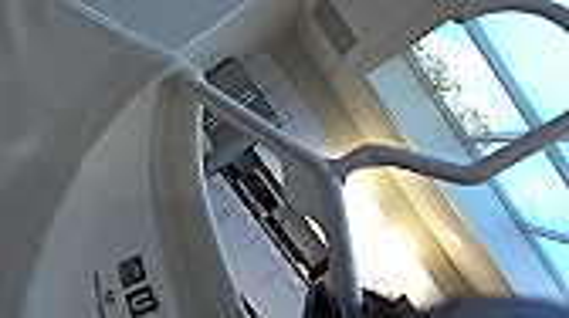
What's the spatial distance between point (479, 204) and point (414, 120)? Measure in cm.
129.4 centimetres
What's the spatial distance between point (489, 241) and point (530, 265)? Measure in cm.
58.2 centimetres
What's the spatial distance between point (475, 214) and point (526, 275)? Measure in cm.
94.5 centimetres
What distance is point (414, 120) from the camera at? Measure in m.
3.519 metres
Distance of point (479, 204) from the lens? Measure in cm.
361.6 centimetres
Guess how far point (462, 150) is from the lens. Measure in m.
3.585 metres
